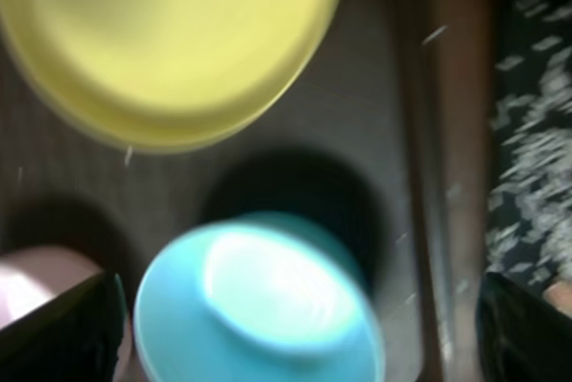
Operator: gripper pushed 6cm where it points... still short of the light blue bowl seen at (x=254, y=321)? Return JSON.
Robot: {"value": true}
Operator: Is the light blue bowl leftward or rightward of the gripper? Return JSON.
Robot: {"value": "left"}
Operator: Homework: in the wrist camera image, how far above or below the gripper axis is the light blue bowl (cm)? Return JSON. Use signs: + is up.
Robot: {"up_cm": -12.0}
